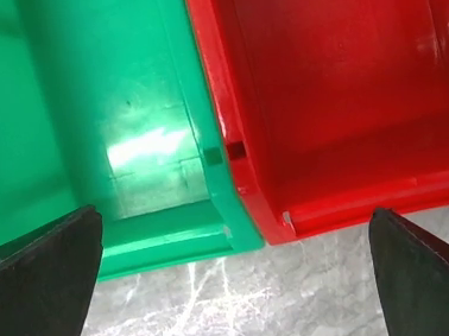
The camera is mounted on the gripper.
Drag the red tray at pixel (359, 8) horizontally toward the nearest side edge of the frame. Which of its sides is at the back, right or left?
left
Which side of the image centre is crowded by the red tray at pixel (359, 8), left or right?
right
